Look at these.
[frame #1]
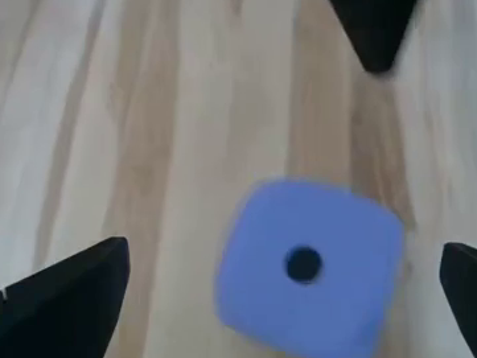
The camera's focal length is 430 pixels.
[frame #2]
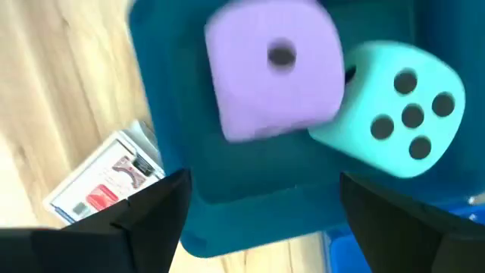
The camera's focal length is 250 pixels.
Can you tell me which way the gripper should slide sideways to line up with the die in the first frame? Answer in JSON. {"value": "right"}
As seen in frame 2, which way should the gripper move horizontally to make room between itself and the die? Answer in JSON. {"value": "left"}
